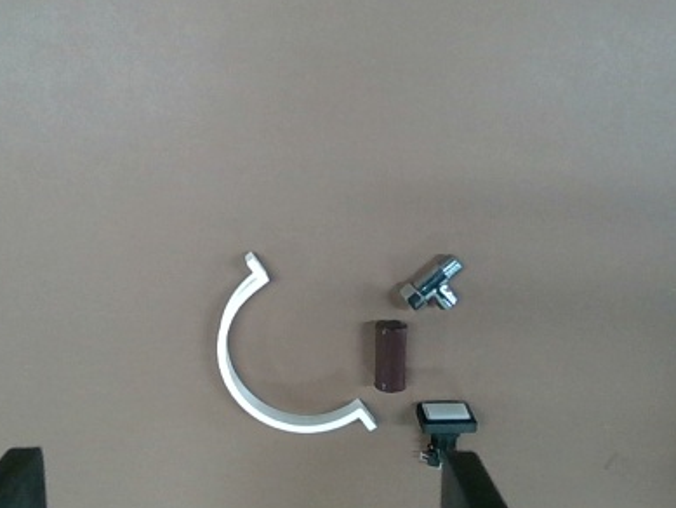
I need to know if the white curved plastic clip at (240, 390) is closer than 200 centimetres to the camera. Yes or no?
Yes
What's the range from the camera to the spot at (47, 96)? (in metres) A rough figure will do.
The depth is 0.57 metres.
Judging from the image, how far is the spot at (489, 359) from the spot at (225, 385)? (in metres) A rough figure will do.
I'd say 0.25 metres.
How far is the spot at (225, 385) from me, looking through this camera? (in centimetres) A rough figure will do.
64 centimetres, roughly.
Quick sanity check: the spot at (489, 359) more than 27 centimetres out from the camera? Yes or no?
Yes
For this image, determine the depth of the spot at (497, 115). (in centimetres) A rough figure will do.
It's roughly 61 centimetres from the lens.
